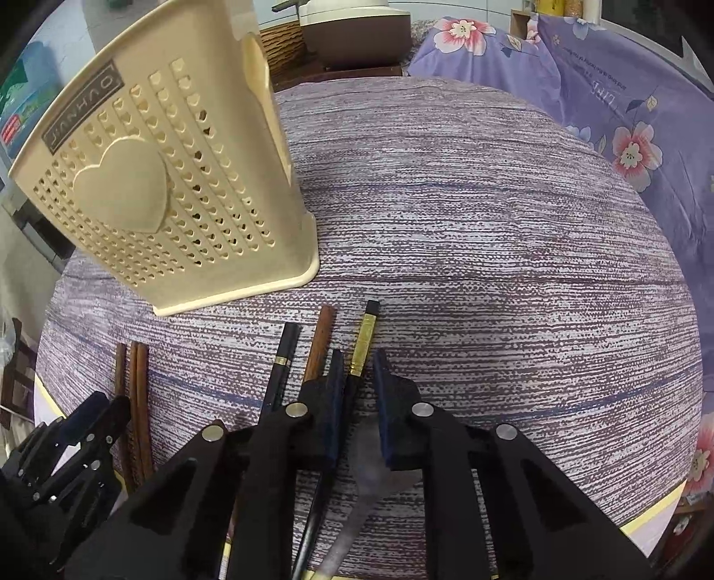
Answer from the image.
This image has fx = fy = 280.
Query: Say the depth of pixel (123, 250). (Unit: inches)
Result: 4.3in.
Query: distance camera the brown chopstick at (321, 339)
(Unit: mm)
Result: 135mm.
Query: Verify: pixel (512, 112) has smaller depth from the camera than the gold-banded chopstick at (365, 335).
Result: No.
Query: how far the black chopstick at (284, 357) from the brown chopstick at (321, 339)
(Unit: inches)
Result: 0.8in.
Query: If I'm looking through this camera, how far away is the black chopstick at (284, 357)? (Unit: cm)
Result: 13.1cm.
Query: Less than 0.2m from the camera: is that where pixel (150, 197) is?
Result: Yes.
